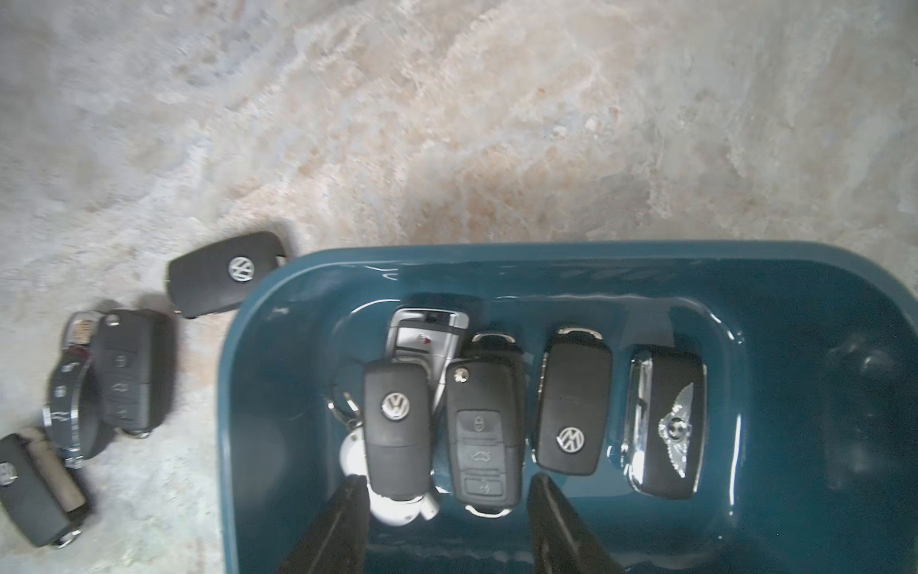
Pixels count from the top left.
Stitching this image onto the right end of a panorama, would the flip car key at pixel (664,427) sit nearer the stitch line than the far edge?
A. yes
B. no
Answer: B
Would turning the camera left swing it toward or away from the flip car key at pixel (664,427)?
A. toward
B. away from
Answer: B
